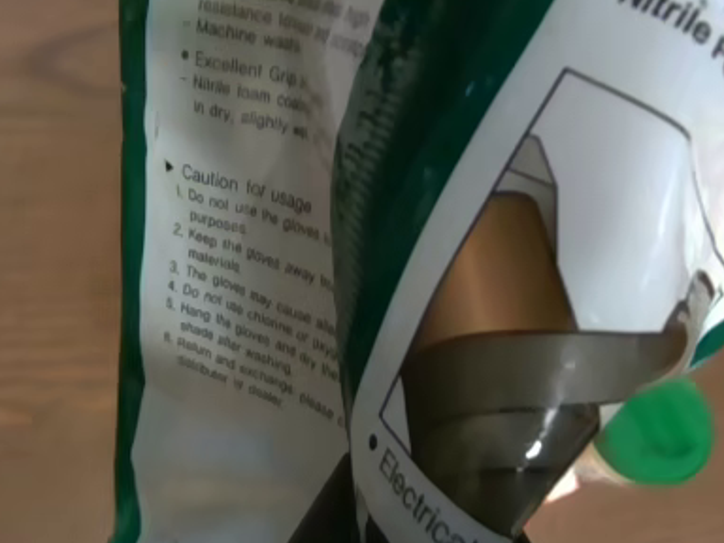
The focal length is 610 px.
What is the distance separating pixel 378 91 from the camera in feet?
0.277

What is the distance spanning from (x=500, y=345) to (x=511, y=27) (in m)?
0.037

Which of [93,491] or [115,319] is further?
[115,319]

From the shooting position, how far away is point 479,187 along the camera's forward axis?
0.239 feet

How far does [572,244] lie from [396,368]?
26 millimetres

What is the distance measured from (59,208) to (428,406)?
416 mm

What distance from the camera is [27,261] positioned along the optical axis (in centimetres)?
41.4

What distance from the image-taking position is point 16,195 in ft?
1.400

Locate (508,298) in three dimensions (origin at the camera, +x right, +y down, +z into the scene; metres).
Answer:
(0.017, 0.003, 0.072)

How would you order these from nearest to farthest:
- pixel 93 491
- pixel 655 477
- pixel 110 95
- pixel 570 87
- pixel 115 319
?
1. pixel 570 87
2. pixel 655 477
3. pixel 93 491
4. pixel 115 319
5. pixel 110 95

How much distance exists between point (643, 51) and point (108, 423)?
39.1cm

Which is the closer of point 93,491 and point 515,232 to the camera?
point 515,232

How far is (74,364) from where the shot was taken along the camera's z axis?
0.397 metres

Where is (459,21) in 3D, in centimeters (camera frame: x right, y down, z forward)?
(1.2, -3.1, 7.4)

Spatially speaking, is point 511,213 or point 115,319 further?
point 115,319

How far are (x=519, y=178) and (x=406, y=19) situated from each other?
28 millimetres

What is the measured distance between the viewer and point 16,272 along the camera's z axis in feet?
1.350

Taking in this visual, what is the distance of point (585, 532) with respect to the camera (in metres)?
0.394

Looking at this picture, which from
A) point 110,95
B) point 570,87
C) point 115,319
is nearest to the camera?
point 570,87

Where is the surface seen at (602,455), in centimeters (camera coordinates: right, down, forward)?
(13.2, 10.1, 32.7)

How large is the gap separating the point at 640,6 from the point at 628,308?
0.111ft

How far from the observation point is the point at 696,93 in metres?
0.067

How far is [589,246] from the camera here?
0.070m
